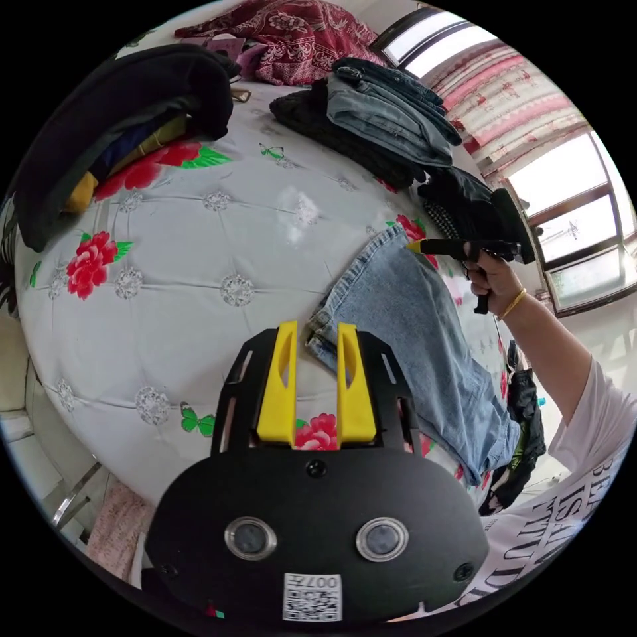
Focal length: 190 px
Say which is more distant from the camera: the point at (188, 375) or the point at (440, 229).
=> I'd go with the point at (440, 229).
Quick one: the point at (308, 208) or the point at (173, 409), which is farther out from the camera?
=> The point at (308, 208) is further.
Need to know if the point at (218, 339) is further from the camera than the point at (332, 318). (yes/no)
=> no
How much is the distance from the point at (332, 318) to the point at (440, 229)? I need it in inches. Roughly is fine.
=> It's about 35 inches.
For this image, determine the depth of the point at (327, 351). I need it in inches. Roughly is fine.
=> The point at (327, 351) sits about 15 inches away.
